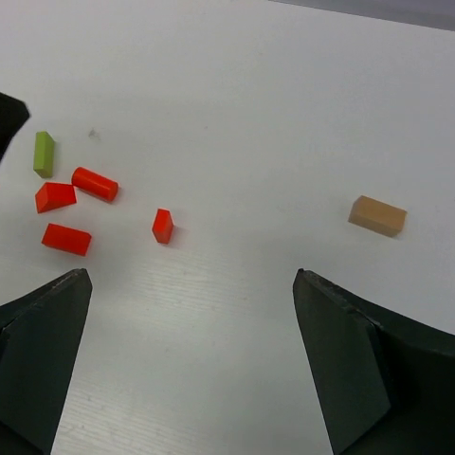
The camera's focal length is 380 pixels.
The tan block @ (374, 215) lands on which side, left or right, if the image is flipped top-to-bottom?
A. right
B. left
A
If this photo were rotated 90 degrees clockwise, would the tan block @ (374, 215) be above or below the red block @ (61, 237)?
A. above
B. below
B
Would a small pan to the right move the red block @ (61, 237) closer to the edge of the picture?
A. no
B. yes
B
